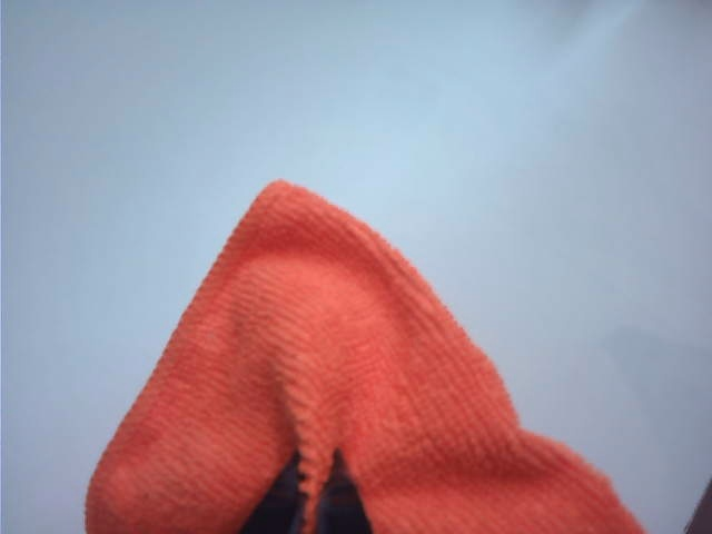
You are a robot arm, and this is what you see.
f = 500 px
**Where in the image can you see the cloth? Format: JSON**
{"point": [335, 389]}

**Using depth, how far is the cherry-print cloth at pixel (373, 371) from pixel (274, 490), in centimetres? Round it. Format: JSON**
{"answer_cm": null}

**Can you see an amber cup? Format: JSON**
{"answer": false}

